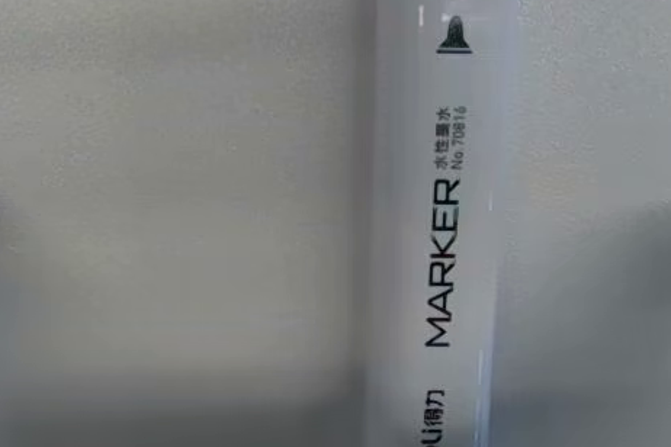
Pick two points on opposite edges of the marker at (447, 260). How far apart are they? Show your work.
True size ≈ 1.7 cm
Endpoints: (364, 257), (501, 262)
Size in pixels = √((501 − 364)² + (262 − 257)²) = 137 px
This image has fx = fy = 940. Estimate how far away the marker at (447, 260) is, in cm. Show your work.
Distance = focal length × true size ÷ size in pixels = 940 × 1.7 ÷ 137 = 11.7 cm
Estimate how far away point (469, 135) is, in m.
0.110
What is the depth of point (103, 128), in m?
0.121
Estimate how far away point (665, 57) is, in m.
0.119
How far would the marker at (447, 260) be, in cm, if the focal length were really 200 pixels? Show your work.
Distance = focal length × true size ÷ size in pixels = 200 × 1.7 ÷ 137 = 2.5 cm
